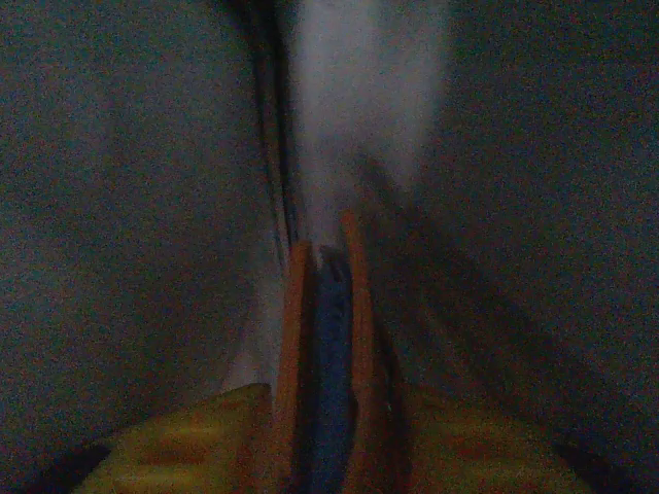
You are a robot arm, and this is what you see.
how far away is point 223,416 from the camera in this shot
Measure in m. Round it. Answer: roughly 0.07 m
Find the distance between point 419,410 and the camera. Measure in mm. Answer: roughly 78 mm
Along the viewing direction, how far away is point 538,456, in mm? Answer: roughly 62 mm
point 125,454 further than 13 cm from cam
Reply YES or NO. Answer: NO
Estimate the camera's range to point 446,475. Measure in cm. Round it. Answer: roughly 6 cm
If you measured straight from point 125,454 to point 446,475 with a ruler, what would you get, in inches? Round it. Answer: roughly 2 in
